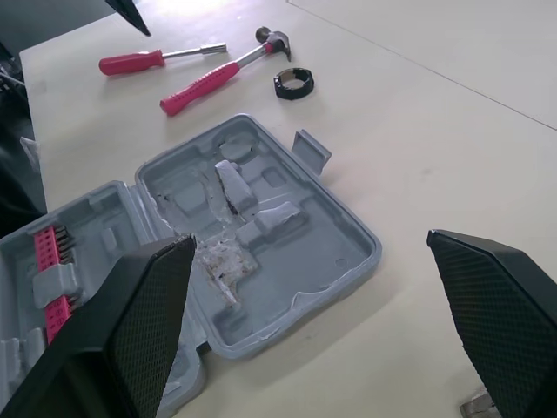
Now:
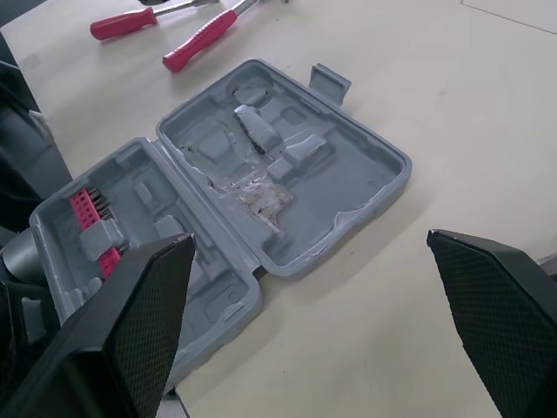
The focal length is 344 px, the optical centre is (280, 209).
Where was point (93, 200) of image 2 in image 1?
[58, 240]
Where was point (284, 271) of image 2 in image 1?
[228, 352]
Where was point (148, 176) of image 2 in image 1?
[118, 221]
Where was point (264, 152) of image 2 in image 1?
[236, 213]
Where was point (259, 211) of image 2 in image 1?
[220, 276]
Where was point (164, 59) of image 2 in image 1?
[161, 102]
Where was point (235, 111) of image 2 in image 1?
[216, 166]
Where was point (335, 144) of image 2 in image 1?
[311, 213]
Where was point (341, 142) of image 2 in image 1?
[316, 212]
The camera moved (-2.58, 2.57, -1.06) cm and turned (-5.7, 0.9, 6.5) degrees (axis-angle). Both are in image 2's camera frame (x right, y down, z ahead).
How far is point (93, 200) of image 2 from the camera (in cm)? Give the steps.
Match in image 1: (58, 240)
Lens distortion: small
Corrected for the turn = (58, 240) rotated by (5.7, -0.9, -6.5) degrees = (55, 231)
Shift in x = 55 - 93 = -38 px
Pixels from centre = 55 - 280 = -225 px
Depth = (focal length * move right - pixels from centre * move ahead) / shift = (344 * (-2.58) - (-225) * (-1.06)) / (-38) = (-887.52 - 238.5) / (-38) = -1126.02 / (-38) = 29.6 cm
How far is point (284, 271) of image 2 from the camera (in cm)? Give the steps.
Match in image 1: (228, 352)
Lens distortion: small
Corrected for the turn = (228, 352) rotated by (5.7, -0.9, -6.5) degrees = (239, 319)
Shift in y = 319 - 271 = 48 px
Pixels from centre = 319 - 209 = 110 px
Depth = (focal length * move down - pixels from centre * move ahead) / shift = (344 * 2.57 - 110 * (-1.06)) / 48 = (884.08 - (-116.6)) / 48 = 1000.68 / 48 = 20.8 cm
